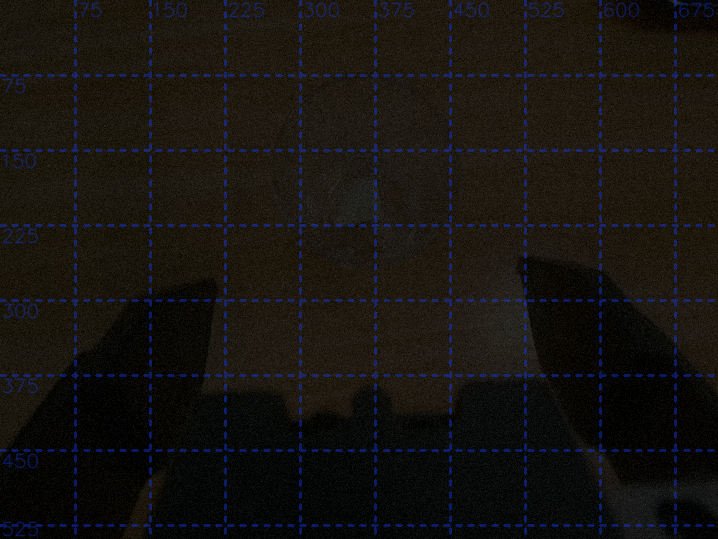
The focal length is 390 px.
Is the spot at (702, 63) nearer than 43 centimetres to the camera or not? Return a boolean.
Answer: True
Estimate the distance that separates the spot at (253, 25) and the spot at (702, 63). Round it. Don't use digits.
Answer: Twenty-seven centimetres
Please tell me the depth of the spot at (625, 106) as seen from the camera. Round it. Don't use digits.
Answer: Twenty-four centimetres
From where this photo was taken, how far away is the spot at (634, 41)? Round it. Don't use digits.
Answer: Twenty-four centimetres
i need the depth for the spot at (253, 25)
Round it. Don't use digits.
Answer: Twenty-four centimetres
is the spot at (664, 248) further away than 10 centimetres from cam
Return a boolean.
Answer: True
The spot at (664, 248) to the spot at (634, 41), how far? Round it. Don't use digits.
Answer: Twelve centimetres
